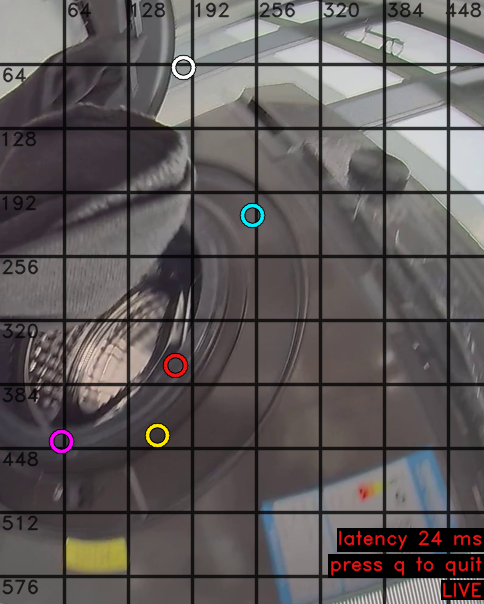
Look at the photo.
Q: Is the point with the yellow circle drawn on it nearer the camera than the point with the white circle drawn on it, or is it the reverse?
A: the point with the yellow circle drawn on it
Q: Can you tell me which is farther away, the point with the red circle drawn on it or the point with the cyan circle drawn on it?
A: the point with the cyan circle drawn on it
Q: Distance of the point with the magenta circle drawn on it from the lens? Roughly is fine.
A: 227 mm
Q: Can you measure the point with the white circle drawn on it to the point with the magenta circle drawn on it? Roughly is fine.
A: 2731 mm
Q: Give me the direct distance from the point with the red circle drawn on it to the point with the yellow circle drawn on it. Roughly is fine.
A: 57 mm
